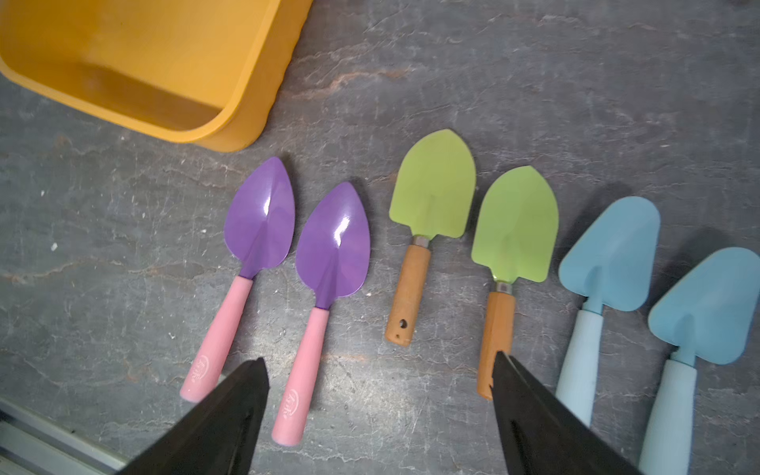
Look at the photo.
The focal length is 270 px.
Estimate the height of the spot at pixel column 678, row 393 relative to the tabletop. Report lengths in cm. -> 1.8 cm
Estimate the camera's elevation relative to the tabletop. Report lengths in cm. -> 26.3 cm
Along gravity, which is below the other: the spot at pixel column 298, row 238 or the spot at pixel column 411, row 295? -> the spot at pixel column 298, row 238
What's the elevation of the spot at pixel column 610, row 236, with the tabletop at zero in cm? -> 1.7 cm
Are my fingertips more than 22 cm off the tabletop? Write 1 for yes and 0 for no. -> 0
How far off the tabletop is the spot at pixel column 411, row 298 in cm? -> 3.0 cm
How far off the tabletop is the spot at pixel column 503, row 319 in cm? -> 2.5 cm
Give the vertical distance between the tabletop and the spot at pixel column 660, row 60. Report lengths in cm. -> 0.0 cm
